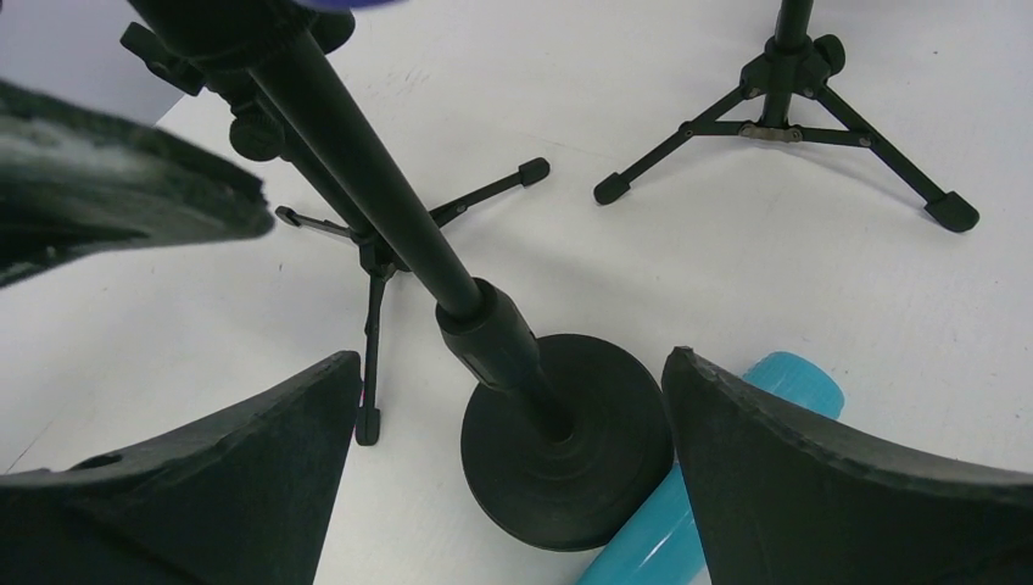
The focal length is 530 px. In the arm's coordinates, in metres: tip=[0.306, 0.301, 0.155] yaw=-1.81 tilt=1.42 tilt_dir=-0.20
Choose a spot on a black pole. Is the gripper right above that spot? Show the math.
Black pole: at (295, 76)
Going straight down, the gripper lands at: (589, 462)
Gap right in the picture ~ -0.009 m
Gap up in the picture ~ 0.013 m
Picture right, in the arm's axes = (cos(yaw), sin(yaw)) = (cos(-1.81), sin(-1.81)) = (-0.237, -0.972)
Picture up, in the arm's axes = (-sin(yaw), cos(yaw)) = (0.972, -0.237)
Move = gap right * picture right + gap up * picture up = -0.009 * (-0.237, -0.972) + 0.013 * (0.972, -0.237) = (0.015, 0.006) m
Goal = tip + move = (0.306, 0.301) + (0.015, 0.006) = (0.321, 0.307) m
Distance to move = sqrt(0.015**2 + 0.006**2) = 0.016 m
Lined up (within 0.02 m)? 0.016 < 0.02, so yes
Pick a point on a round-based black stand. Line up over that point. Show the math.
Round-based black stand: at (560, 492)
Going straight down, the gripper lands at: (589, 462)
Gap right in the picture ~ -0.015 m
Gap up in the picture ~ -0.013 m
Picture right, in the arm's axes = (cos(yaw), sin(yaw)) = (cos(-1.81), sin(-1.81)) = (-0.237, -0.972)
Picture up, in the arm's axes = (-sin(yaw), cos(yaw)) = (0.972, -0.237)
Move = gap right * picture right + gap up * picture up = -0.015 * (-0.237, -0.972) + (-0.013) * (0.972, -0.237) = (-0.009, 0.018) m
Goal = tip + move = (0.306, 0.301) + (-0.009, 0.018) = (0.297, 0.319) m
Distance to move = sqrt((-0.009)**2 + 0.018**2) = 0.02012 m
Lined up before moving (within 0.02 m)? 0.02012 >= 0.02, so no
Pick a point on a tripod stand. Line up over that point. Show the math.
Tripod stand: at (263, 137)
Going straight down, the gripper lands at: (589, 462)
Gap right in the picture ~ -0.110 m
Gap up in the picture ~ 0.115 m
Picture right, in the arm's axes = (cos(yaw), sin(yaw)) = (cos(-1.81), sin(-1.81)) = (-0.237, -0.972)
Picture up, in the arm's axes = (-sin(yaw), cos(yaw)) = (0.972, -0.237)
Move = gap right * picture right + gap up * picture up = -0.110 * (-0.237, -0.972) + 0.115 * (0.972, -0.237) = (0.138, 0.080) m
Goal = tip + move = (0.306, 0.301) + (0.138, 0.080) = (0.444, 0.381) m
Distance to move = sqrt(0.138**2 + 0.080**2) = 0.160 m
Lined up before moving (within 0.02 m)? 0.160 >= 0.02, so no
